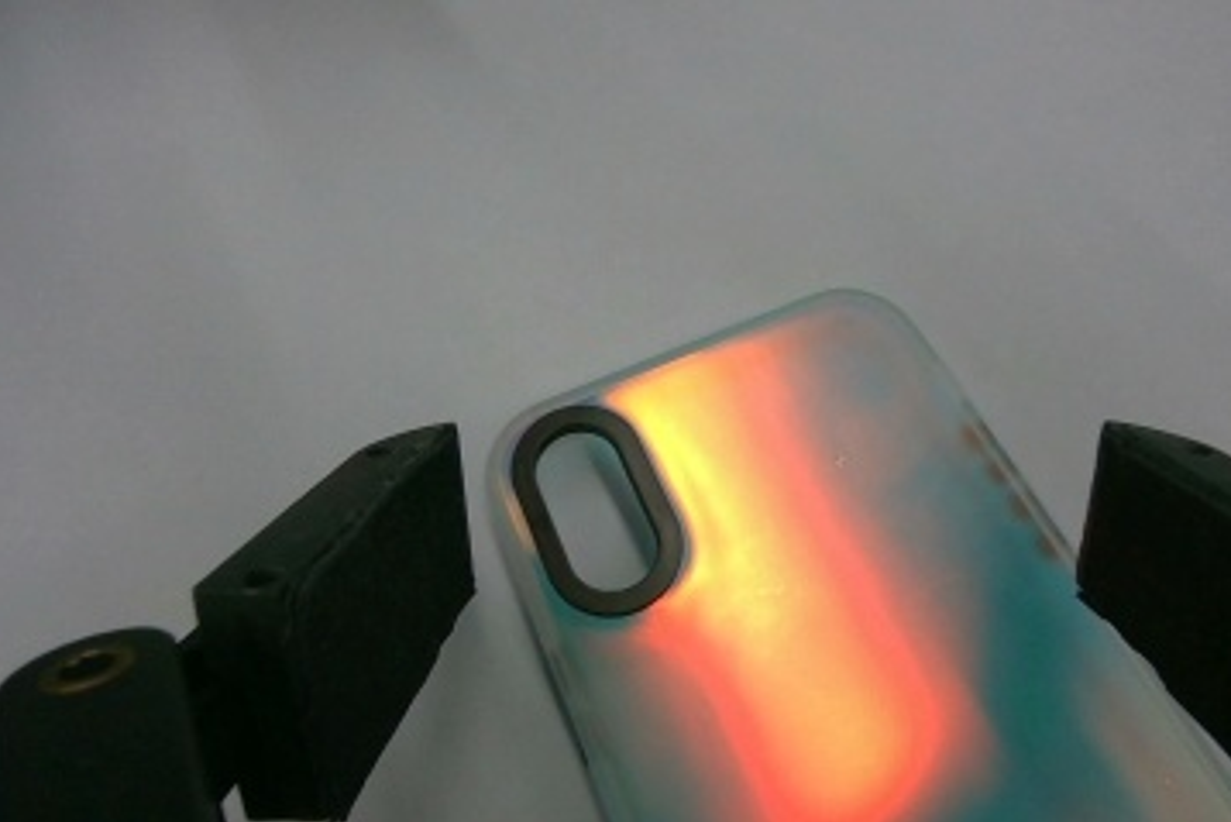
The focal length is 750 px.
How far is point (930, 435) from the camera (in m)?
0.127
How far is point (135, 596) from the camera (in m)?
0.108
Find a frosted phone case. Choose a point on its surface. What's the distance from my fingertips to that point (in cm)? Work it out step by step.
Where the fingertips would meet: pixel (768, 455), depth ≈ 11.2 cm
Frosted phone case: pixel (851, 665), depth ≈ 11.0 cm
Forward = object depth - fingertip depth = 11.0 - 11.2 = -0.2 cm
Right of the fingertips ≈ 1.2 cm
Down from the fingertips ≈ 3.1 cm
Straight-line distance = √(forward² + right² + down²) = √((-0.2)² + 1.2² + 3.1²) = 3.3 cm
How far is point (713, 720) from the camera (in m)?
0.106
